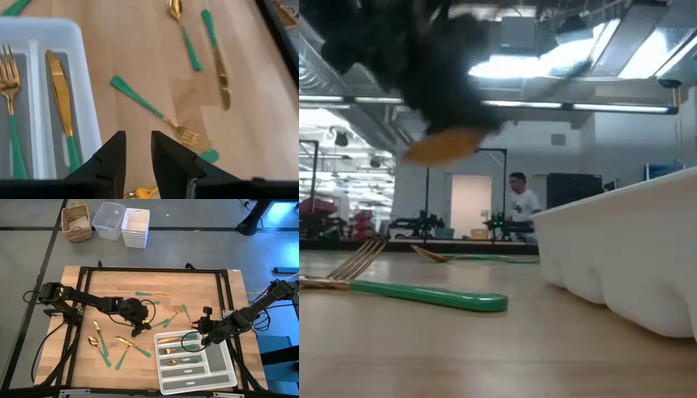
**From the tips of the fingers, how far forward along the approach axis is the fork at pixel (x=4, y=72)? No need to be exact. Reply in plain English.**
Along the tool axis, the fork at pixel (x=4, y=72) sits beyond the tool tip by 0.16 m.

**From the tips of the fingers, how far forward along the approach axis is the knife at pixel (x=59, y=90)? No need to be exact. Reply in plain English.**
Along the tool axis, the knife at pixel (x=59, y=90) sits beyond the tool tip by 0.16 m.

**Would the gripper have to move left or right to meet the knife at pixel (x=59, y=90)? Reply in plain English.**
From the hand's current position, the knife at pixel (x=59, y=90) is to the left.

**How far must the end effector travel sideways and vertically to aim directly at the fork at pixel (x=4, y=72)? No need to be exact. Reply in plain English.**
You point straight at the fork at pixel (x=4, y=72) after moving 0.16 m left and 0.01 m up.

